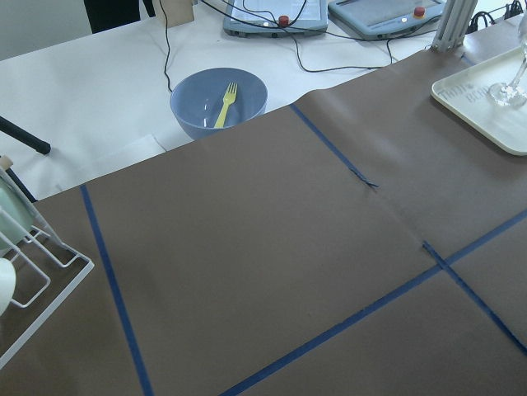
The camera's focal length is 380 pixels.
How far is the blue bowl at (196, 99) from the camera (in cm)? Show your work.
Physical span ~ 19.0 cm
Opposite edges: (174, 115), (261, 81)
Span in pixels = sqrt((261 - 174)**2 + (115 - 81)**2) = 93 px
Distance from the camera = focal length * physical span / span in pixels = 380 * 19.0 / 93 = 77.6 cm
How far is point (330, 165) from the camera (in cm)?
63.1
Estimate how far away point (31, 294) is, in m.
0.498
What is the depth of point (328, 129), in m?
0.684
